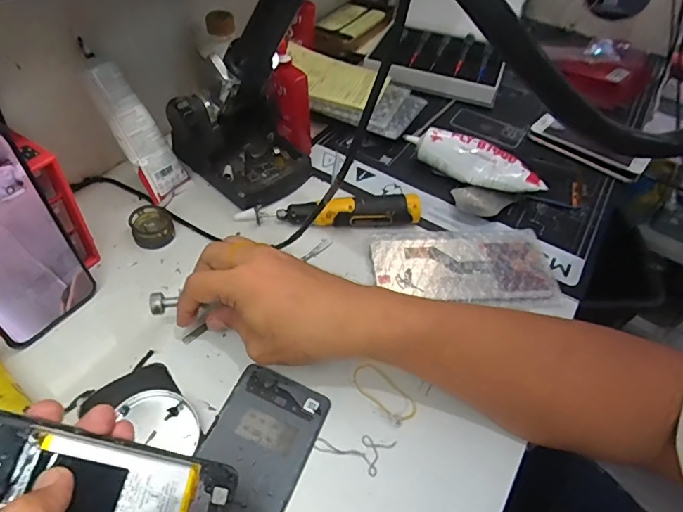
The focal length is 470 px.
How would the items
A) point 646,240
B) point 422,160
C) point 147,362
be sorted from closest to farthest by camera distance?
point 147,362 < point 422,160 < point 646,240

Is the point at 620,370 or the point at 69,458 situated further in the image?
the point at 620,370

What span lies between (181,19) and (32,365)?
1.318 feet

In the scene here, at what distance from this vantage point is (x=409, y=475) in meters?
0.334

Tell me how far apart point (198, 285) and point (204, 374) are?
8.2 centimetres

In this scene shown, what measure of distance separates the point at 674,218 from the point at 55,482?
4.697 ft

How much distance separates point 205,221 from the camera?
1.566ft

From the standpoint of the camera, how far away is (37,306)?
0.362 metres

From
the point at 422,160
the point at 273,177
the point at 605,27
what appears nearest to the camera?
the point at 273,177

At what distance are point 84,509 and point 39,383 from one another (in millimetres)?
159

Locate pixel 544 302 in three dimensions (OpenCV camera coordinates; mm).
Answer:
(186, 42, 441)

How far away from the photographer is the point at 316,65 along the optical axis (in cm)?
62.6

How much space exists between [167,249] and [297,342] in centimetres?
19.7

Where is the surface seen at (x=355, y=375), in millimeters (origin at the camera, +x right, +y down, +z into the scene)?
(11, 94, 375)

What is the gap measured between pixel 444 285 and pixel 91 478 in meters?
0.312

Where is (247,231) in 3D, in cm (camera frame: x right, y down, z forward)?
(-9.4, -2.4, 47.0)

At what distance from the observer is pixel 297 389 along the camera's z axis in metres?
0.366

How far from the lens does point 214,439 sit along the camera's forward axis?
33.2 cm

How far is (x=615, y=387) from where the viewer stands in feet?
1.064

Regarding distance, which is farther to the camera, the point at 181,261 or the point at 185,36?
the point at 185,36

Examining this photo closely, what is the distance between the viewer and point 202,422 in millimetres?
343

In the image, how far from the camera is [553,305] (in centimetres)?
43.8
